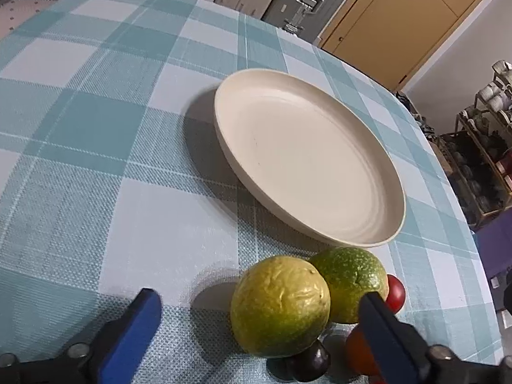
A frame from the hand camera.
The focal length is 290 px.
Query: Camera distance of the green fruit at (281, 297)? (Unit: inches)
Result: Around 4.6 in.
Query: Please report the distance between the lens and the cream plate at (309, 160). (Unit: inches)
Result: Estimated at 9.8 in.
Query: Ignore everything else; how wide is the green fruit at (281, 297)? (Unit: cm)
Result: Roughly 4.5 cm.
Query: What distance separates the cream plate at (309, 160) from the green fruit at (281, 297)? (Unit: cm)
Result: Around 16.0 cm.
